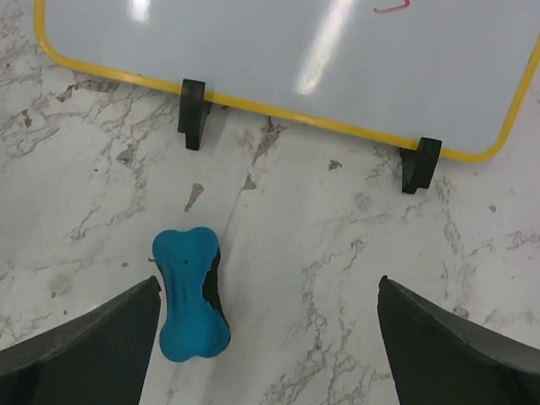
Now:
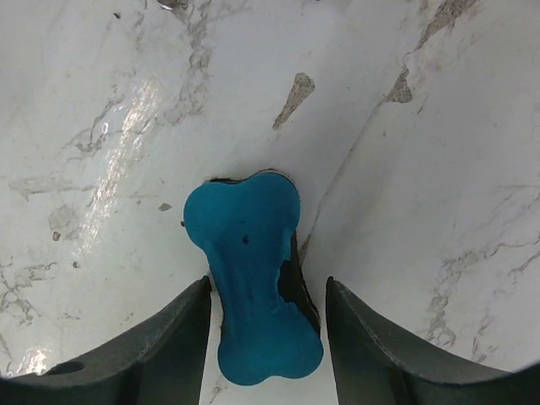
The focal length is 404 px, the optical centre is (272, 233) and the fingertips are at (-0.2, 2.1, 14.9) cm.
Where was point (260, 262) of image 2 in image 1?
[192, 275]
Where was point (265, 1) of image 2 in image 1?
[171, 154]
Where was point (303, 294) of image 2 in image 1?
[217, 297]
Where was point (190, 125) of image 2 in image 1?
[137, 216]
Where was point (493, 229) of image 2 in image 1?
[323, 246]
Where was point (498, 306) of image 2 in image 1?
[345, 293]
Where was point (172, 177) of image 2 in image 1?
[128, 247]
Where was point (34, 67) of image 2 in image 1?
[48, 200]
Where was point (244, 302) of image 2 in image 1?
[181, 300]
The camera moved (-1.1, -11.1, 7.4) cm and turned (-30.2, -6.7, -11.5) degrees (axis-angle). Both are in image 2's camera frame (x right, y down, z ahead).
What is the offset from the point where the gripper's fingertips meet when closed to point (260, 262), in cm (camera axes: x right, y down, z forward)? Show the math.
Match in image 1: (192, 275)
Lens distortion: small
Without the rotation = (192, 275) rotated by (30.2, 6.7, 11.5) degrees = (251, 39)
Shift in y = 39 - 262 = -223 px
Pixels from centre = 39 - 233 = -194 px
Depth = (focal length * move down - pixels from centre * move ahead) / shift = (404 * (-11.1) - (-194) * 7.4) / (-223) = (-4484.4 - (-1435.6)) / (-223) = -3048.8 / (-223) = 13.7 cm
Right of the camera = (x - centre x) * depth / focal length = (260 - 272) * 13.7 / 404 = -0.4 cm
Down from the camera = (y - centre y) * depth / focal length = (262 - 233) * 13.7 / 404 = 1.0 cm
From the fingertips = (right, down, depth) - fingertips = (-0.4, 1.0, 13.7) - (-0.2, 2.1, 14.9) = (-0.2, -1.1, -1.2) cm
If I closed now, would that point be between the fingertips? maybe
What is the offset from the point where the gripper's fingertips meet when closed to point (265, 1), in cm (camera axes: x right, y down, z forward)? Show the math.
Match in image 1: (171, 154)
Lens distortion: small
Without the rotation = (171, 154) rotated by (30.2, 6.7, 11.5) degrees = (246, -136)
Shift in y = -136 - 1 = -137 px
Pixels from centre = -136 - 233 = -369 px
Depth = (focal length * move down - pixels from centre * move ahead) / shift = (404 * (-11.1) - (-369) * 7.4) / (-137) = (-4484.4 - (-2730.6)) / (-137) = -1753.8 / (-137) = 12.8 cm
Right of the camera = (x - centre x) * depth / focal length = (265 - 272) * 12.8 / 404 = -0.2 cm
Down from the camera = (y - centre y) * depth / focal length = (1 - 233) * 12.8 / 404 = -7.4 cm
From the fingertips = (right, down, depth) - fingertips = (-0.2, -7.4, 12.8) - (-0.2, 2.1, 14.9) = (0.0, -9.5, -2.1) cm
If I closed now, would that point be between the fingertips? no
